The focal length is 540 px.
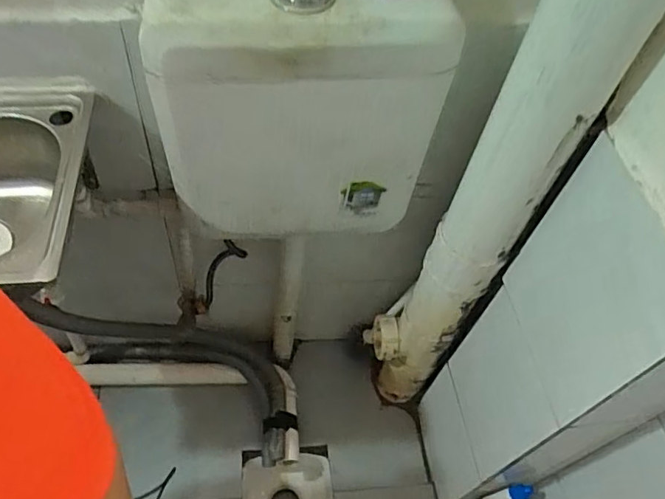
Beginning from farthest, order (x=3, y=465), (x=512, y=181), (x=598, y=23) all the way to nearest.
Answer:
(x=512, y=181) > (x=598, y=23) > (x=3, y=465)

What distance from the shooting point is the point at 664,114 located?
580 mm

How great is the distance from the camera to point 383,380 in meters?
1.310

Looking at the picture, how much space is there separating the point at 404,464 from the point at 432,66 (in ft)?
3.057

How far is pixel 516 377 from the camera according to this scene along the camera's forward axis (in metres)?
0.942

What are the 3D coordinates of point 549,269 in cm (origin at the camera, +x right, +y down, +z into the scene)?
(31.0, 2.9, 80.0)

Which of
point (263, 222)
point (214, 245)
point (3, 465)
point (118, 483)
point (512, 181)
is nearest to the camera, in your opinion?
point (3, 465)

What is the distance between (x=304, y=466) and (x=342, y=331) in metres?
0.361

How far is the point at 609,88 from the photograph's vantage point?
61.5 cm

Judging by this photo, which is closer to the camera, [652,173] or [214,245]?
[652,173]

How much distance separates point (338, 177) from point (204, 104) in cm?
21.6

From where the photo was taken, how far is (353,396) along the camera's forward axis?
1.364 metres

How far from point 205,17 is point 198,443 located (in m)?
0.945

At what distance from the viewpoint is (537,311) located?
843 mm

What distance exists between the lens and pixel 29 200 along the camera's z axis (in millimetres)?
760

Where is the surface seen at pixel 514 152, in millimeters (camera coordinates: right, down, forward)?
(225, -121, 699)

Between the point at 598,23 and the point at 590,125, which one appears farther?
the point at 590,125

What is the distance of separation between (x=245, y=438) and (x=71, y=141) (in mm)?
796

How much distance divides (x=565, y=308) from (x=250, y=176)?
488mm

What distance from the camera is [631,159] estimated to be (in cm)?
61.3

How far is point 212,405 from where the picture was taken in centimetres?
126.6

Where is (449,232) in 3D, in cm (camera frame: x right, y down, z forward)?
(18.4, -2.5, 87.0)
